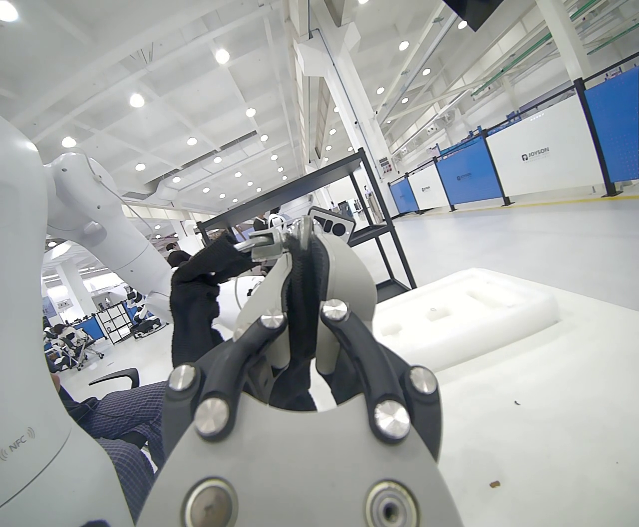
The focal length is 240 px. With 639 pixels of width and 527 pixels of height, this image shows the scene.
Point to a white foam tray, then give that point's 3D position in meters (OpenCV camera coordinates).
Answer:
[479, 309], at (0.298, 0.090, 0.393)

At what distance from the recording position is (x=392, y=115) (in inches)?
263.64

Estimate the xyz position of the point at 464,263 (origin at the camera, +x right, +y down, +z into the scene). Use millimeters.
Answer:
(1487, 66, 2177)

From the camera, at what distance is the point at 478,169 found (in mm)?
3725

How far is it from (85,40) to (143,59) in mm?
931

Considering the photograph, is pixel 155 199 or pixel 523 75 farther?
pixel 155 199

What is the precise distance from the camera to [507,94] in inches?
188.42

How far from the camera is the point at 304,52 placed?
4.694 meters

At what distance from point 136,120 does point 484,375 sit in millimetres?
6846

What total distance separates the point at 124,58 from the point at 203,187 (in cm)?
406.8

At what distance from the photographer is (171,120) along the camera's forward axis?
541.7 centimetres

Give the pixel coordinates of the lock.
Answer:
[263,246]

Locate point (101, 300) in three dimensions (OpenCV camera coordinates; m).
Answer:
(-5.234, 1.121, 6.036)

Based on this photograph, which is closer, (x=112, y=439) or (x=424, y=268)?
(x=112, y=439)

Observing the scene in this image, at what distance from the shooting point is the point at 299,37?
4588 millimetres

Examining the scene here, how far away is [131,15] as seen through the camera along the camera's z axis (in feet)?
9.877

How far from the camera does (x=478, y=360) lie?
33.6 cm

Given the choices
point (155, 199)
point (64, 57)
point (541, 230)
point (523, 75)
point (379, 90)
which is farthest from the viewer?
point (155, 199)

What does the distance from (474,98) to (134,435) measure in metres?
8.068
